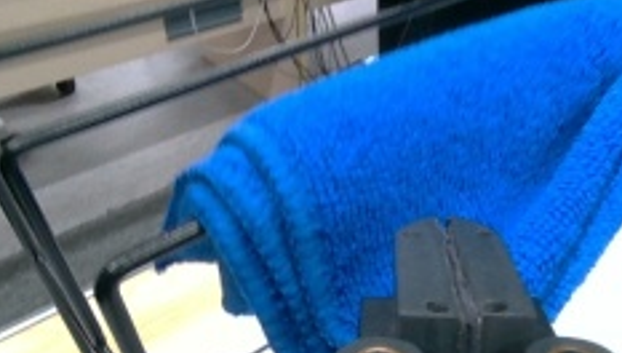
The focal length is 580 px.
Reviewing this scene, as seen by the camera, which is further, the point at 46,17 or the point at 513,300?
the point at 46,17

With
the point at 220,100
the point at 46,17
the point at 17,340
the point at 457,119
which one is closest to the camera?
the point at 457,119

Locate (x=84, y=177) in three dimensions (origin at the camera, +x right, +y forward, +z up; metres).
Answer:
(-0.592, 1.620, -0.008)

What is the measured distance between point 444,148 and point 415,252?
5.5 centimetres

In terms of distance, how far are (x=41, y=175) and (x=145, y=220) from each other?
1.174ft

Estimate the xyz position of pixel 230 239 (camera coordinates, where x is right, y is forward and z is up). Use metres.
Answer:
(-0.016, 0.121, -0.013)

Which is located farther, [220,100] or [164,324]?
[220,100]

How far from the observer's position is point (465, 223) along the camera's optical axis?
104 mm

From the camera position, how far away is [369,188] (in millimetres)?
132

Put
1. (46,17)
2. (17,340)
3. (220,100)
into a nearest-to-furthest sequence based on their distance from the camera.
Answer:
(17,340), (46,17), (220,100)

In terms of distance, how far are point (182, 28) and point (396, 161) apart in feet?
4.69

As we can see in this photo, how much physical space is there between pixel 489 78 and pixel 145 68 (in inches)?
82.32

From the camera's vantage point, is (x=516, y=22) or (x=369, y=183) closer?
(x=369, y=183)

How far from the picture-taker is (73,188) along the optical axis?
5.204 ft

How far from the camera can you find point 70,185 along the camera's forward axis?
1.59m

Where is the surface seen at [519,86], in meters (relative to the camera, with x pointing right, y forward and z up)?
(0.055, 0.150, 0.024)

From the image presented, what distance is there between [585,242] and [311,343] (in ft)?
0.23

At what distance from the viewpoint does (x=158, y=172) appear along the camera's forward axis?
64.15 inches

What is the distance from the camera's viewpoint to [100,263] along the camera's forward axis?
136.4cm

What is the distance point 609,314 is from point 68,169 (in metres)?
1.52

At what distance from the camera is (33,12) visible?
128.6cm

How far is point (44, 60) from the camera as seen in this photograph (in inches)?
52.72

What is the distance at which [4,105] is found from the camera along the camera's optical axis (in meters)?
1.92
